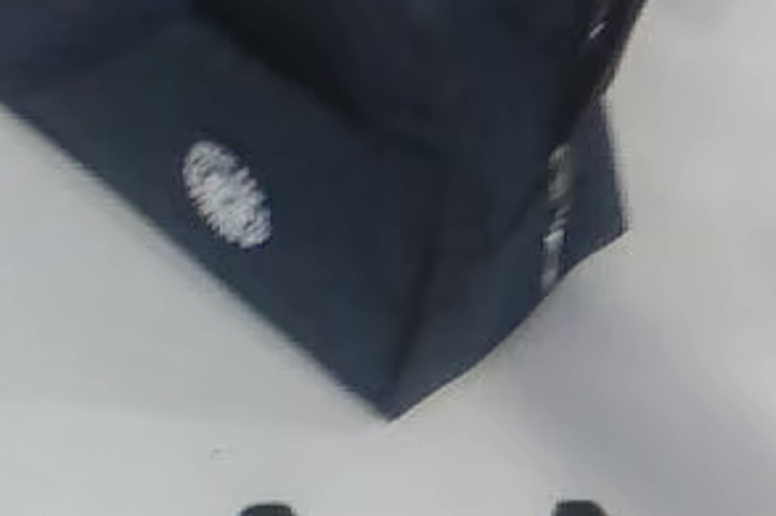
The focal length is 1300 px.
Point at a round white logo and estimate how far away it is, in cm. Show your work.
Pixel: (226, 191)
Edges: (194, 146), (260, 245)
Size in the image = √((260 − 194)² + (245 − 146)²) = 119 px
Real size ≈ 3.3 cm
Distance from the camera = focal length × real size ÷ size in the image = 1300 × 3.3 ÷ 119 = 36.1 cm
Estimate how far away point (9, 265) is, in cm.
42.3
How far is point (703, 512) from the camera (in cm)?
38.3
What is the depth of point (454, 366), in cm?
38.2
